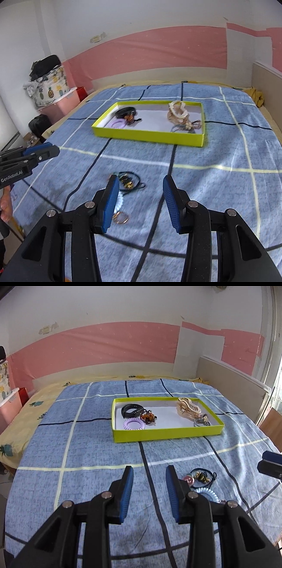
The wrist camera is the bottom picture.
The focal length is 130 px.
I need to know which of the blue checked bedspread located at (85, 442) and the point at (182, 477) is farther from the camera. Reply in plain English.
Of the pair the blue checked bedspread located at (85, 442) and the point at (182, 477), the one farther out is the blue checked bedspread located at (85, 442).
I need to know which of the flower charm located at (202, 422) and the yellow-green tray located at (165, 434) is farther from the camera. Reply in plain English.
Of the pair the flower charm located at (202, 422) and the yellow-green tray located at (165, 434), the one farther out is the flower charm.
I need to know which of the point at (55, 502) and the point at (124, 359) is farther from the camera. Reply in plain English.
Of the pair the point at (55, 502) and the point at (124, 359), the one farther out is the point at (124, 359).
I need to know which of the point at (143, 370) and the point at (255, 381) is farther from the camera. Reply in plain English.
Of the pair the point at (143, 370) and the point at (255, 381), the one farther out is the point at (143, 370).
